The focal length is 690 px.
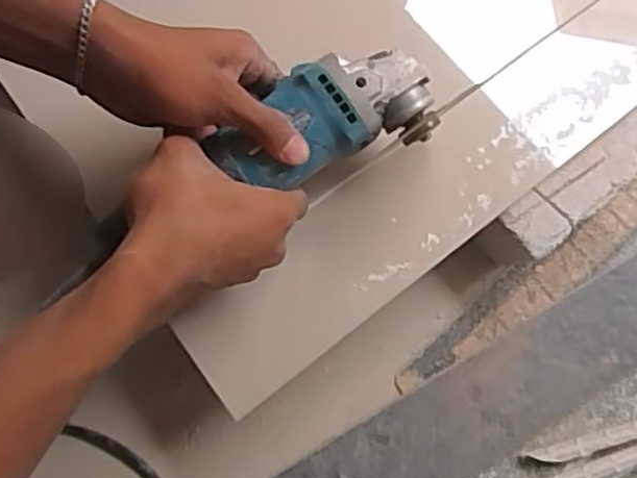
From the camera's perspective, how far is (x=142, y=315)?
37.5 centimetres

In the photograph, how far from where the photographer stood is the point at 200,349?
49.4cm

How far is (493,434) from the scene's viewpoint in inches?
22.16

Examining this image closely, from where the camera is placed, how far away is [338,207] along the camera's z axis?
523 millimetres

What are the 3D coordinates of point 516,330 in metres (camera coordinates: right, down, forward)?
(0.165, 0.075, 0.588)

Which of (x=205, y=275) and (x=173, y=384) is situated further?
(x=173, y=384)

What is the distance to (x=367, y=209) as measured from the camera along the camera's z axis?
1.718ft

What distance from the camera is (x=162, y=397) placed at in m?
0.556

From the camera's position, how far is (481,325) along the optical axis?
1.937 feet

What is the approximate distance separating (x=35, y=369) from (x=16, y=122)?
367 mm

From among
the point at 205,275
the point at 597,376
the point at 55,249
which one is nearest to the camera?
the point at 205,275

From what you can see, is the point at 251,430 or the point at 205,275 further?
the point at 251,430

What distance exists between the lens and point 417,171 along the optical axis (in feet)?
1.763

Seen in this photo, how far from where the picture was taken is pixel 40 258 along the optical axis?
0.670m

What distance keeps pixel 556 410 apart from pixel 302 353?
0.222 m

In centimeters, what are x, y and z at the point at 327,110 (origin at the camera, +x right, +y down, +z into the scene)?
(0.6, -8.5, 44.5)

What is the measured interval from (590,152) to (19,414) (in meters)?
0.448

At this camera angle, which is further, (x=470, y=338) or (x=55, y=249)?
(x=55, y=249)

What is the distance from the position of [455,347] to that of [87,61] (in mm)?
366

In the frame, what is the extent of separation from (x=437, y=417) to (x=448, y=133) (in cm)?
22.5

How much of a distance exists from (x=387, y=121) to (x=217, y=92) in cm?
12.7

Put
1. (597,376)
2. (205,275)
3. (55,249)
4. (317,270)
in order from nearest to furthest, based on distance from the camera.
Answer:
(205,275), (317,270), (597,376), (55,249)

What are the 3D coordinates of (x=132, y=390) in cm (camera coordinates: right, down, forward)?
(-14.6, 11.7, 55.5)
